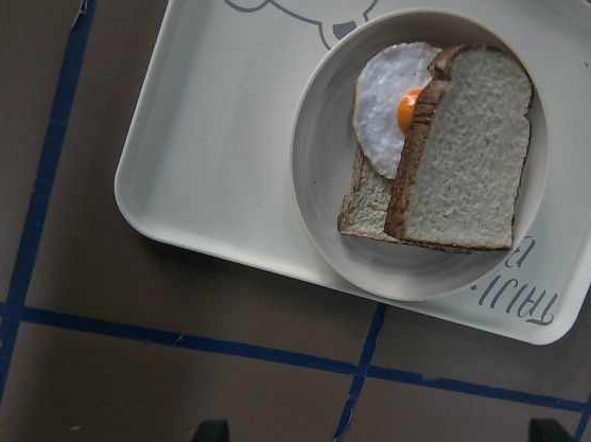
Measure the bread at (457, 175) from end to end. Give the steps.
Real span ≈ 12.3 cm
Endpoints: (446, 248), (479, 45)
Apparent span = √((479 - 446)² + (248 - 45)²) = 206 px
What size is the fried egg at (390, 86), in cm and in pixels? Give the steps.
Real span ≈ 7.4 cm
Endpoints: (366, 155), (406, 44)
Apparent span = √((406 - 366)² + (155 - 44)²) = 118 px
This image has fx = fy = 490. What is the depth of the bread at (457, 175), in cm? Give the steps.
Distance from the camera = focal length × real span / apparent span = 490 × 12.3 / 206 = 29.3 cm
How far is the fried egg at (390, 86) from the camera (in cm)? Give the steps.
Distance from the camera = focal length × real span / apparent span = 490 × 7.4 / 118 = 30.7 cm
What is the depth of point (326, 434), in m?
0.38
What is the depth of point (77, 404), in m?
0.33
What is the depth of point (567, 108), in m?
0.40
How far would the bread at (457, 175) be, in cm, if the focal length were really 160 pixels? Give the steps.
Distance from the camera = focal length × real span / apparent span = 160 × 12.3 / 206 = 9.6 cm
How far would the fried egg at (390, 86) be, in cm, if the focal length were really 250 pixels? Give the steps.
Distance from the camera = focal length × real span / apparent span = 250 × 7.4 / 118 = 15.7 cm
